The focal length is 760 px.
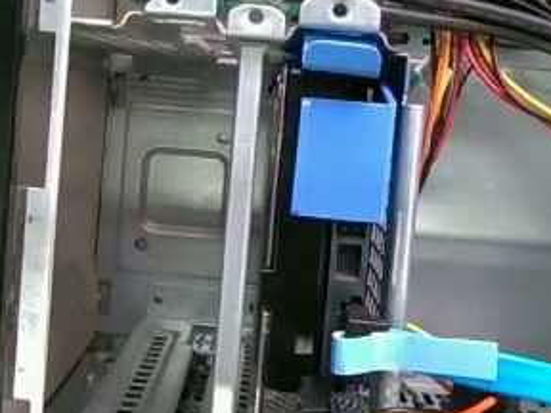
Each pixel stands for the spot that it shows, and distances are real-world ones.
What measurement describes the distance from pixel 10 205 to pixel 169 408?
0.367ft

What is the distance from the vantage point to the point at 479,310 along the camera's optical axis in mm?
330

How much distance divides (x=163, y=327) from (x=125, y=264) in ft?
0.101

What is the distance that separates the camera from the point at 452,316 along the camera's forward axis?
330mm

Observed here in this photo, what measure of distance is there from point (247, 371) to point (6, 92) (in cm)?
8.1

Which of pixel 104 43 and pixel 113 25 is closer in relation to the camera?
pixel 113 25

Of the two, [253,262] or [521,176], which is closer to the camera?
[253,262]

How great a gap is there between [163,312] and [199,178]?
58mm

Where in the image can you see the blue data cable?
(471, 368)

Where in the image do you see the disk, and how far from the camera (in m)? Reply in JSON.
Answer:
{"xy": [341, 165], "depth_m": 0.163}

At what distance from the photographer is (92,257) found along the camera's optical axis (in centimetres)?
30.0

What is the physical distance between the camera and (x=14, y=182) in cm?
14.9

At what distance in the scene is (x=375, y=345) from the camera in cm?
16.1

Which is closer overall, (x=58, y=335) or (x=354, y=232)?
(x=354, y=232)

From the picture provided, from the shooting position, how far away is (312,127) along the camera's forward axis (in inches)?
6.39

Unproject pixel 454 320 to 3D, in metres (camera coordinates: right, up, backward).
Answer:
(0.076, -0.048, -0.331)

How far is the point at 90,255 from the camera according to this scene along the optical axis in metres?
0.296

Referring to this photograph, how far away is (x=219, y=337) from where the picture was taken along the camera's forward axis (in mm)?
173

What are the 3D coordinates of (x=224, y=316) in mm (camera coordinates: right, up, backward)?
(-11, -24, -172)
